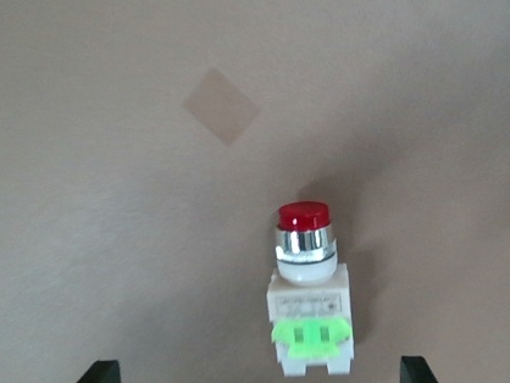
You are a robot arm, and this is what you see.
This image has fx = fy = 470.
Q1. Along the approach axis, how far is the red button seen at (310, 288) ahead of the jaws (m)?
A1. Approx. 0.049 metres.

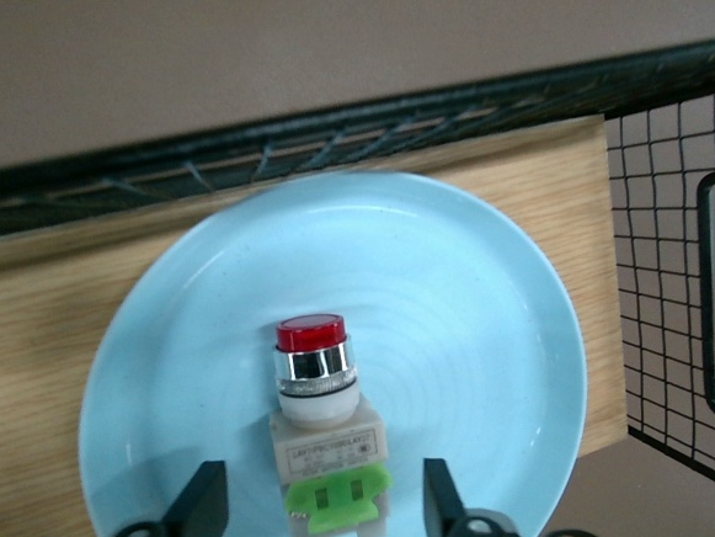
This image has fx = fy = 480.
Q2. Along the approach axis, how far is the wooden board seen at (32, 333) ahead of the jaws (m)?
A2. Approx. 0.030 metres.

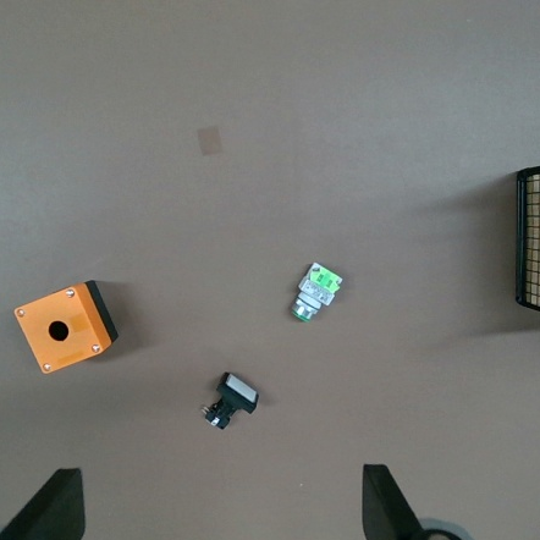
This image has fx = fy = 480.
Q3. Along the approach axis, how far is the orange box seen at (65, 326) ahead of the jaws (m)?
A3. Approx. 0.331 metres.

